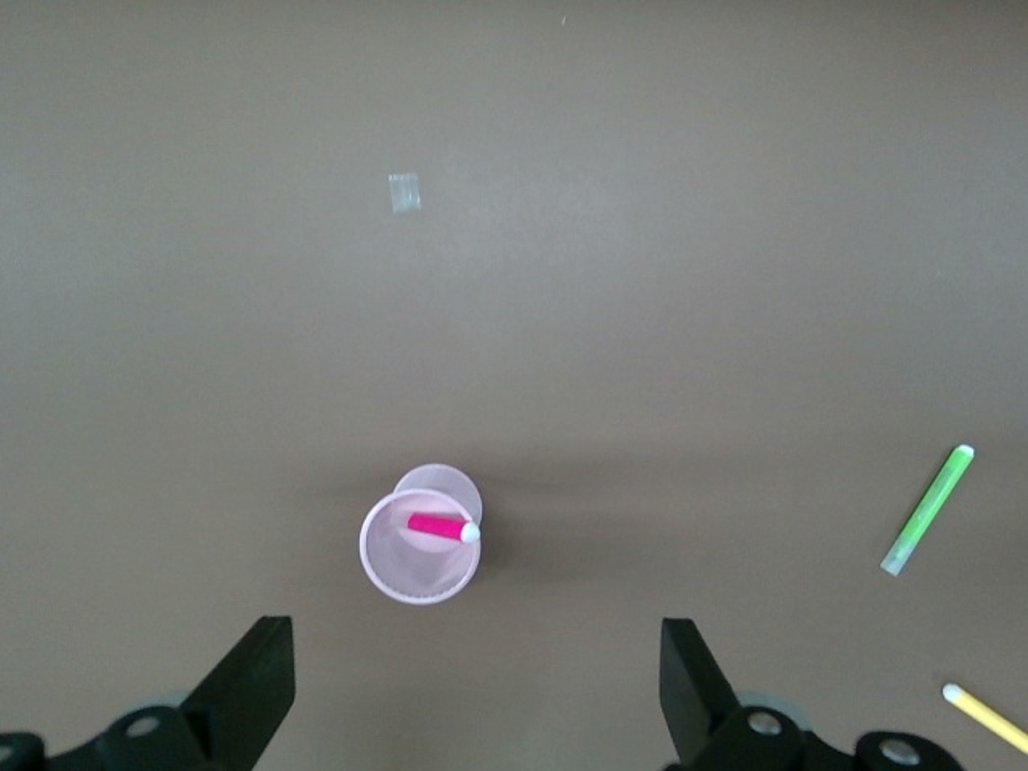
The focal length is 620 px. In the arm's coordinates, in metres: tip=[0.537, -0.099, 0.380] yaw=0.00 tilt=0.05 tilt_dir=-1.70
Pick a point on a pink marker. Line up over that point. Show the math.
Pink marker: pixel (452, 529)
Going straight down, the gripper lands at: (510, 403)
Error right in the picture ~ -0.041 m
Error up in the picture ~ -0.075 m
Picture right, in the arm's axes = (cos(yaw), sin(yaw)) = (cos(0.00), sin(0.00)) = (1.000, 0.000)
Picture up, in the arm's axes = (-sin(yaw), cos(yaw)) = (0.000, 1.000)
Move = error right * picture right + error up * picture up = -0.041 * (1.000, 0.000) + (-0.075) * (0.000, 1.000) = (-0.041, -0.075) m
Target = tip + move = (0.537, -0.099) + (-0.041, -0.075) = (0.496, -0.174) m
Length of the move = sqrt((-0.041)**2 + (-0.075)**2) = 0.085 m
Lined up before the move (within 0.02 m)? 0.085 >= 0.02, so no
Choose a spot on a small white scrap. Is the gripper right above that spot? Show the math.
Small white scrap: pixel (405, 193)
Going straight down, the gripper lands at: (510, 403)
Error right in the picture ~ -0.085 m
Error up in the picture ~ 0.180 m
Picture right, in the arm's axes = (cos(yaw), sin(yaw)) = (cos(0.00), sin(0.00)) = (1.000, 0.000)
Picture up, in the arm's axes = (-sin(yaw), cos(yaw)) = (0.000, 1.000)
Move = error right * picture right + error up * picture up = -0.085 * (1.000, 0.000) + 0.180 * (0.000, 1.000) = (-0.085, 0.180) m
Target = tip + move = (0.537, -0.099) + (-0.085, 0.180) = (0.452, 0.081) m
Length of the move = sqrt((-0.085)**2 + 0.180**2) = 0.199 m
Lined up (within 0.02 m)? 0.199 >= 0.02, so no
